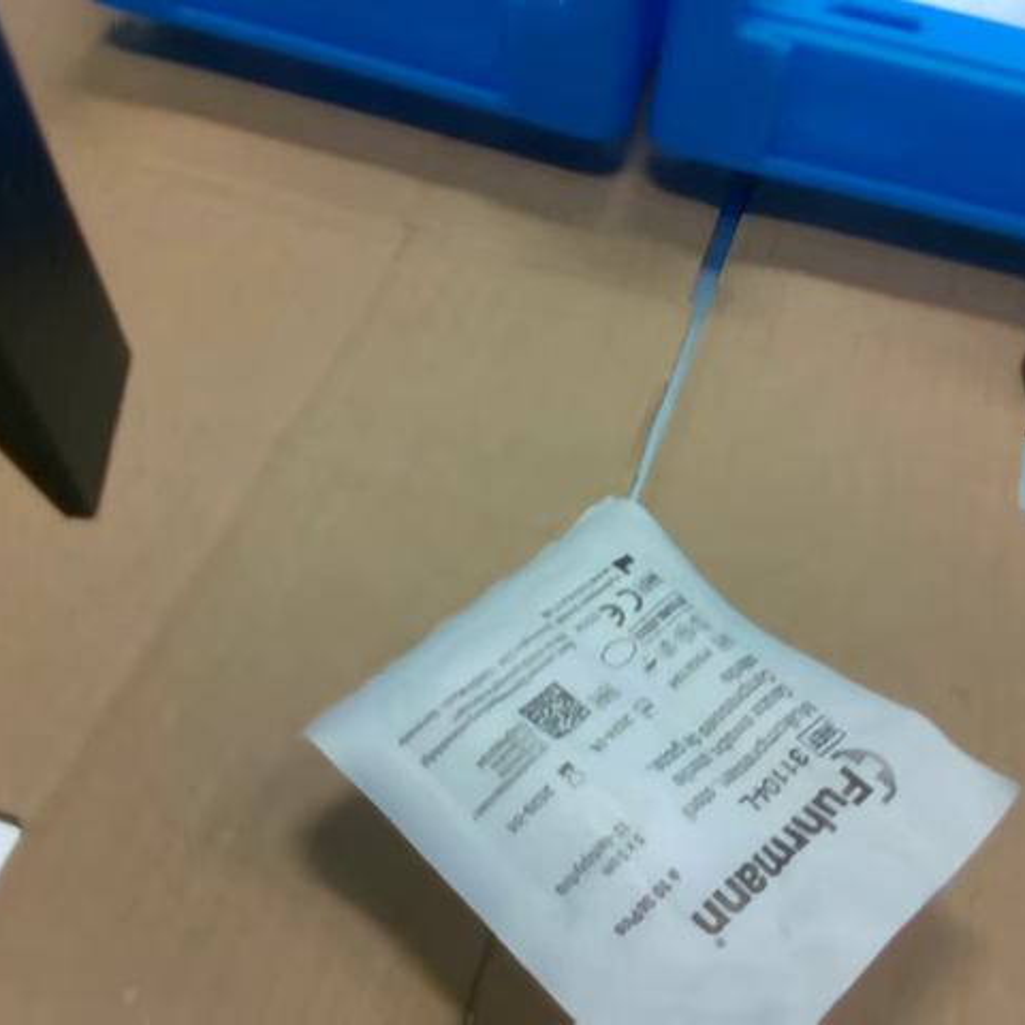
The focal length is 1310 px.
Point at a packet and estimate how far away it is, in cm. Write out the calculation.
Position in the image: (665, 778)
Endpoints: (473, 607), (865, 969)
Apparent span = sqrt((865 - 473)^2 + (969 - 607)^2) = 534 px
Real span ≈ 8.0 cm
Distance from the camera = focal length * real span / apparent span = 1310 * 8.0 / 534 = 19.6 cm
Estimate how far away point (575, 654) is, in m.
0.208
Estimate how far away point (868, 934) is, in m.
0.179
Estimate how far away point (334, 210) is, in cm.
32.6
